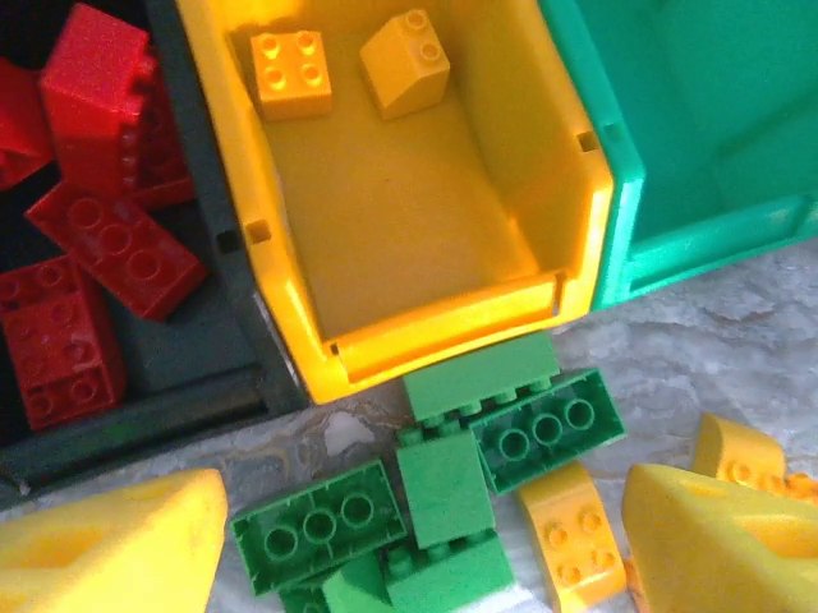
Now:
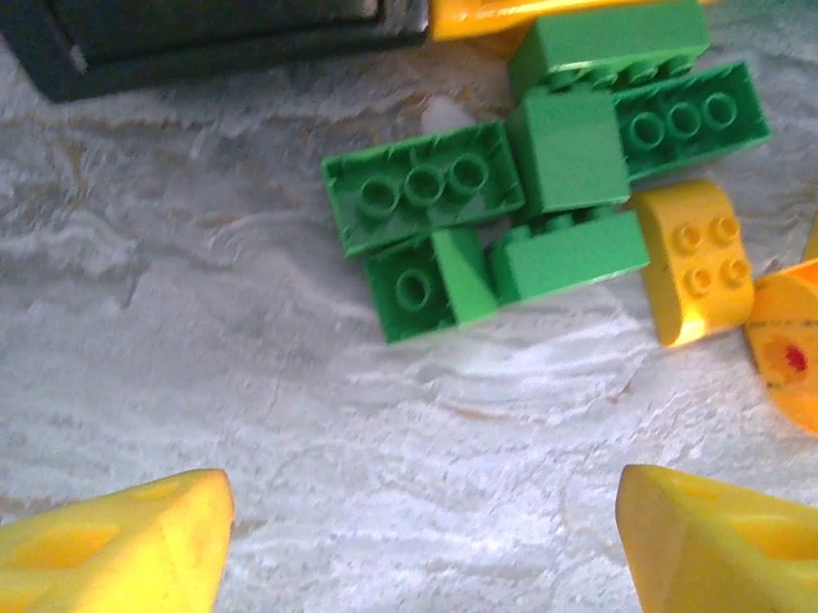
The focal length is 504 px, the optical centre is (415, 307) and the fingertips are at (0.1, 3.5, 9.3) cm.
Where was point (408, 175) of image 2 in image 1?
[305, 519]
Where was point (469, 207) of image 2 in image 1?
[361, 538]
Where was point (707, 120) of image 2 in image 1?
[568, 426]
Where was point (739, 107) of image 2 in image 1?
[596, 409]
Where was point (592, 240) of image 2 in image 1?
[463, 571]
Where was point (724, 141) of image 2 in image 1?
[585, 442]
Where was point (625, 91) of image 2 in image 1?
[491, 414]
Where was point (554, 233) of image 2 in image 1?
[431, 565]
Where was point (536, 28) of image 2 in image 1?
[404, 384]
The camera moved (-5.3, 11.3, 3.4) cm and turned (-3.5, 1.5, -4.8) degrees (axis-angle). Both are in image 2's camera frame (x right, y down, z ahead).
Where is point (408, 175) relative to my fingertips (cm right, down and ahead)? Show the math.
Match in image 1: (305, 519)
Lens distortion: small
Without the rotation = (305, 519) rotated by (3.5, -1.5, 4.8) degrees = (278, 475)
Parallax in y = 475 - 175 = 300 px
Pixels from centre = 475 - 307 = 168 px
Depth = (focal length · move down - pixels from centre · move ahead) / parallax = (504 · 11.3 - 168 · 3.4) / 300 = (5695.2 - 571.2) / 300 = 5124 / 300 = 17.1 cm
Right of the camera = (x - centre x) · depth / focal length = (408 - 415) · 17.1 / 504 = -0.2 cm
Down from the camera = (y - centre y) · depth / focal length = (175 - 307) · 17.1 / 504 = -4.5 cm
From the fingertips = (right, down, depth) - fingertips = (-0.2, -4.5, 17.1) - (0.1, 3.5, 9.3) = (-0.3, -8.0, 7.8) cm
Between the fingers? no
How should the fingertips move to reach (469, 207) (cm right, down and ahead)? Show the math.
Match in image 1: (361, 538)
Lens distortion: small
Without the rotation = (361, 538) rotated by (3.5, -1.5, 4.8) degrees = (332, 497)
Parallax in y = 497 - 207 = 290 px
Pixels from centre = 497 - 307 = 190 px
Depth = (focal length · move down - pixels from centre · move ahead) / parallax = (504 · 11.3 - 190 · 3.4) / 290 = (5695.2 - 646) / 290 = 5049.2 / 290 = 17.4 cm
Right of the camera = (x - centre x) · depth / focal length = (469 - 415) · 17.4 / 504 = 1.9 cm
Down from the camera = (y - centre y) · depth / focal length = (207 - 307) · 17.4 / 504 = -3.5 cm
From the fingertips = (right, down, depth) - fingertips = (1.9, -3.5, 17.4) - (0.1, 3.5, 9.3) = (1.8, -7.0, 8.1) cm
Between the fingers? no
